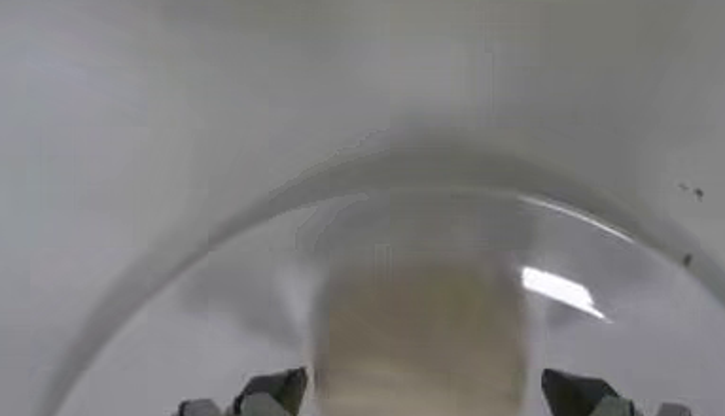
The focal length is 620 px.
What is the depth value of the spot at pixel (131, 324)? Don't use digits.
Twenty-three centimetres.

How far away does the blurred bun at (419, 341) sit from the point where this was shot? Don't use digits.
Twenty-four centimetres.

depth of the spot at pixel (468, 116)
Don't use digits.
Twenty-seven centimetres.

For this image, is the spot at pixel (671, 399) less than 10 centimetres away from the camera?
No.

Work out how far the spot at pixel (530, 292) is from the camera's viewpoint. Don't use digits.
Twenty-four centimetres.

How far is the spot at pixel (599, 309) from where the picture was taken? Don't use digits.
Twenty-four centimetres.

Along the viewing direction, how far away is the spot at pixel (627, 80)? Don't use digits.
Twenty-seven centimetres.

